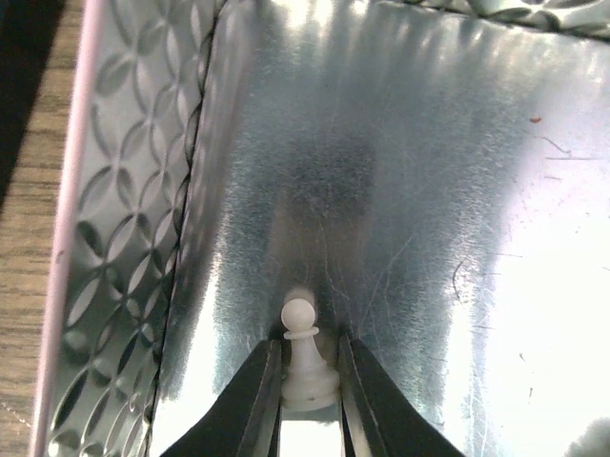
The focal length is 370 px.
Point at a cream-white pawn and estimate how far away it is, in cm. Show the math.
Position in the image: (310, 386)
Edge pixels: (310, 303), (310, 409)
Size in the image = 409 − 303 = 106 px
Real size ≈ 2.5 cm
Distance from the camera = focal length × real size / size in the image = 370 × 2.5 / 106 = 8.7 cm
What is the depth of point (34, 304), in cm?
10.3
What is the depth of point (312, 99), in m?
0.09
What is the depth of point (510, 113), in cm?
8.8
